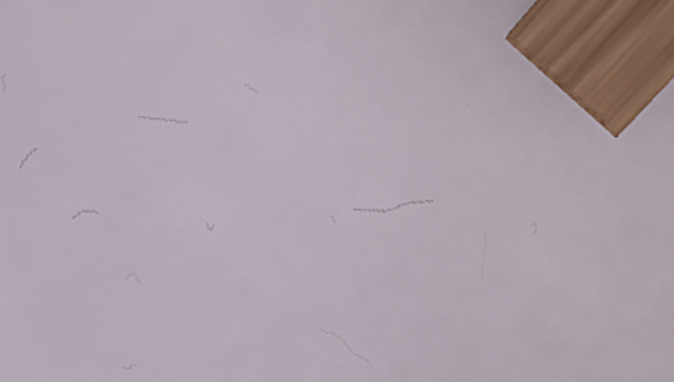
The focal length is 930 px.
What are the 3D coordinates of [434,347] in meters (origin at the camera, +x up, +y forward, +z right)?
(-0.035, 0.204, 0.022)

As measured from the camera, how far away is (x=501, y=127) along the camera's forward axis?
19.1 cm

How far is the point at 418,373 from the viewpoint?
20.6 centimetres

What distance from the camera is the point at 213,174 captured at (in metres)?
0.205

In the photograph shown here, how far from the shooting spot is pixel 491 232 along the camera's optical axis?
7.71 inches

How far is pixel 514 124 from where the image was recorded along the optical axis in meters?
0.190

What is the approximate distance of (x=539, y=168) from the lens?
0.191 metres

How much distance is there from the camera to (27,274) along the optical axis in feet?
0.720

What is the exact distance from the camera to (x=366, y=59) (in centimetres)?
19.3

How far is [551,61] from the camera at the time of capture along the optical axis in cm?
16.7
